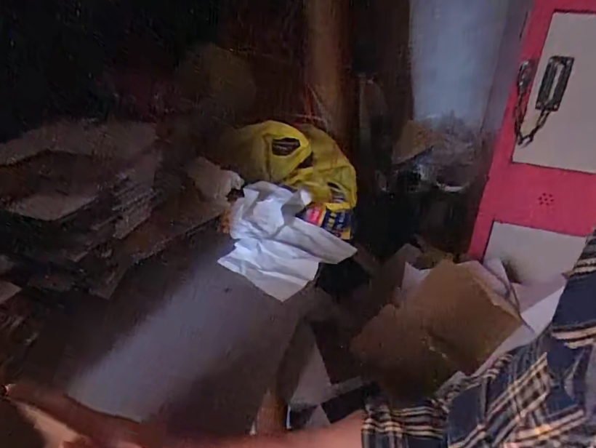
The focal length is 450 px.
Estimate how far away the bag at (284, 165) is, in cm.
80.4
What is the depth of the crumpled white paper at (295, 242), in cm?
67.9
